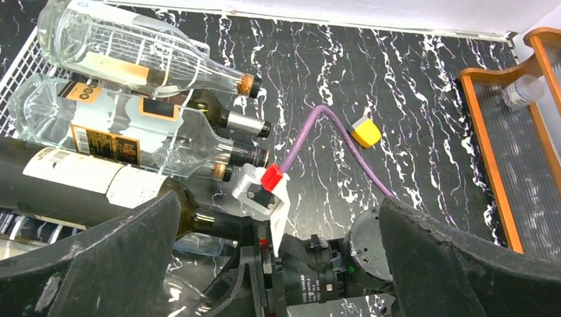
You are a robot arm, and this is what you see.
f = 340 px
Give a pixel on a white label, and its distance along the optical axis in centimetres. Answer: (74, 169), 33.3 centimetres
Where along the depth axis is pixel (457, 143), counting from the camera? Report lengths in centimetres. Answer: approximately 69.3 centimetres
